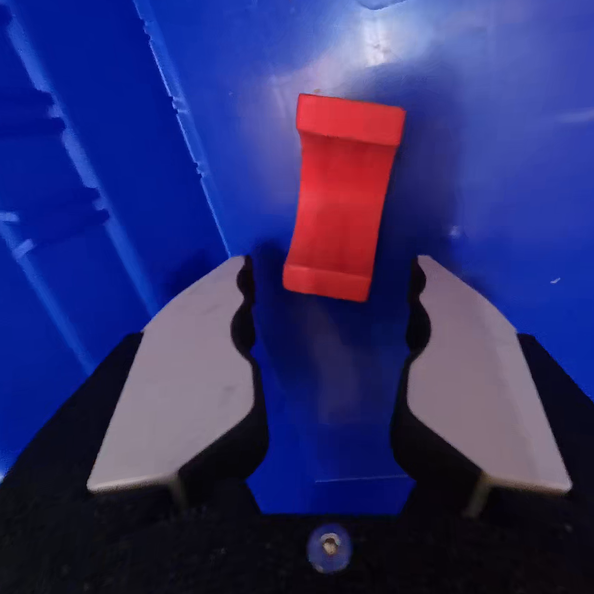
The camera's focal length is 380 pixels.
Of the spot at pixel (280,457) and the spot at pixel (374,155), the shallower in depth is the spot at pixel (374,155).
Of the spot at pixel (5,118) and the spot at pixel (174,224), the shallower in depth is the spot at pixel (5,118).
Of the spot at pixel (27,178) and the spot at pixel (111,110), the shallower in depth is the spot at pixel (27,178).
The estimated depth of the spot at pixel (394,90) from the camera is 122 mm.
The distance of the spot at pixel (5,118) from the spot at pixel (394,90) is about 106 mm.
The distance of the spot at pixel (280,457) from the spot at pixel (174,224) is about 119 mm.
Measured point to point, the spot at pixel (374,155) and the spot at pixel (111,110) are 78 mm apart.
